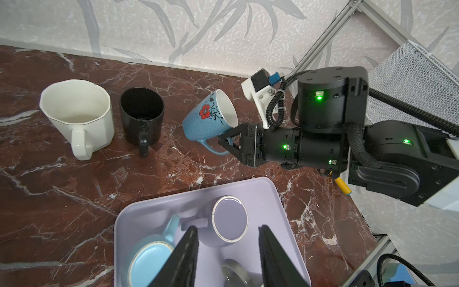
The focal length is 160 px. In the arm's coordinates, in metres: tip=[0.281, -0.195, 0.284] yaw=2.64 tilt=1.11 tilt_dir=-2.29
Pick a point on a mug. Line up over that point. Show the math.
Mug: pixel (206, 121)
Spot straight below the gripper: (167, 254)
Offset right in the picture ≈ 0.016 m
Offset up in the picture ≈ 0.193 m
Picture right, in the arm's axes = (cos(yaw), sin(yaw)) = (cos(2.64), sin(2.64)) = (-0.877, 0.481)
Picture up, in the arm's axes = (-sin(yaw), cos(yaw)) = (-0.481, -0.877)
Move = offset right × picture right + offset up × picture up = 0.016 × (-0.877, 0.481) + 0.193 × (-0.481, -0.877) = (-0.107, -0.162) m
Target = tip + move = (0.281, -0.195) + (-0.107, -0.162) = (0.174, -0.357) m
Length of the move = √((-0.107)² + (-0.162)²) = 0.194 m
Already lined up (within 0.02 m)? 0.194 ≥ 0.02, so no
